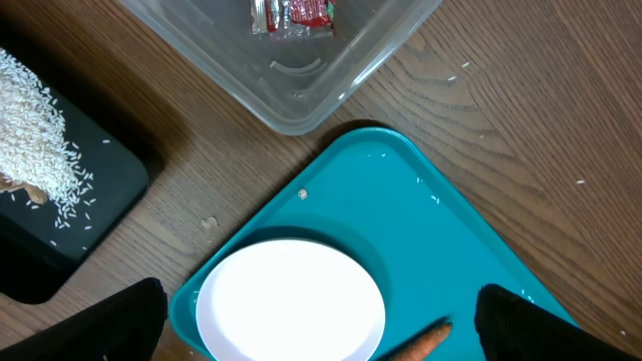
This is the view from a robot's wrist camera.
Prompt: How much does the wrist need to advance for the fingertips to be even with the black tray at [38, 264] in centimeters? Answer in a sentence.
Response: Along the gripper's pointing direction, the black tray at [38, 264] lies ahead of the fingertips by 17.2 centimetres.

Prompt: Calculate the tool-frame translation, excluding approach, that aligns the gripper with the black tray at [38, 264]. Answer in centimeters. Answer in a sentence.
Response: The sideways and vertical offset from the gripper's axis to the black tray at [38, 264] is 27.2 centimetres left and 13.6 centimetres down.

